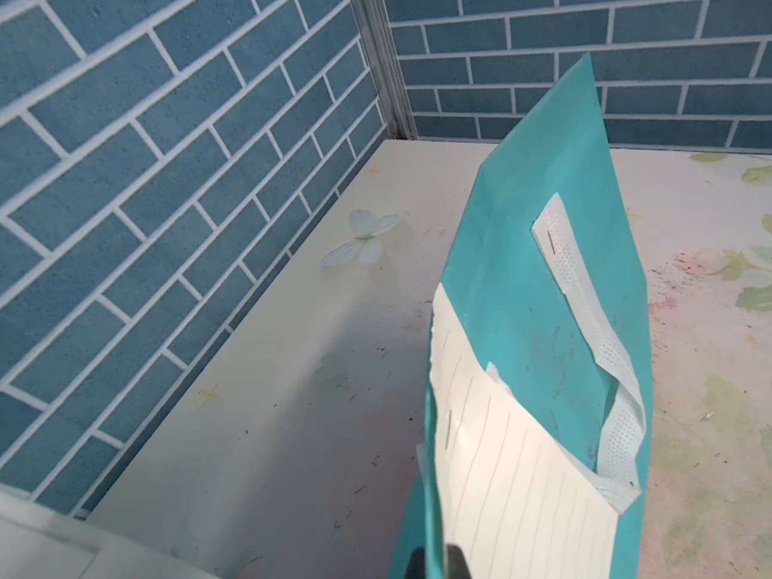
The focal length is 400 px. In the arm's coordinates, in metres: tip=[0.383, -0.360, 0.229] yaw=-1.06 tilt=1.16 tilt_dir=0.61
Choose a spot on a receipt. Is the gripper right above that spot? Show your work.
Receipt: pixel (521, 498)
Where the gripper would land: (436, 552)
Gap right in the image ≈ 0.020 m
Gap up in the image ≈ 0.020 m
Image right, in the arm's axes = (cos(yaw), sin(yaw)) = (cos(-1.06), sin(-1.06)) = (0.489, -0.872)
Image up, in the arm's axes = (-sin(yaw), cos(yaw)) = (0.872, 0.489)
Move = gap right × image right + gap up × image up = 0.020 × (0.489, -0.872) + 0.020 × (0.872, 0.489) = (0.027, -0.008) m
New position = tip + move = (0.383, -0.360) + (0.027, -0.008) = (0.410, -0.368) m
Distance to move = √(0.027² + (-0.008)²) = 0.028 m
Lined up (within 0.02 m)? 0.028 ≥ 0.02, so no
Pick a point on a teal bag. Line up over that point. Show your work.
Teal bag: pixel (533, 287)
Where the gripper would land: (436, 552)
Gap right in the image ≈ 0.037 m
Gap up in the image ≈ 0.099 m
Image right, in the arm's axes = (cos(yaw), sin(yaw)) = (cos(-1.06), sin(-1.06)) = (0.489, -0.872)
Image up, in the arm's axes = (-sin(yaw), cos(yaw)) = (0.872, 0.489)
Move = gap right × image right + gap up × image up = 0.037 × (0.489, -0.872) + 0.099 × (0.872, 0.489) = (0.104, 0.016) m
New position = tip + move = (0.383, -0.360) + (0.104, 0.016) = (0.487, -0.344) m
Distance to move = √(0.104² + 0.016²) = 0.105 m
Lined up to begin with (within 0.02 m)? 0.105 ≥ 0.02, so no
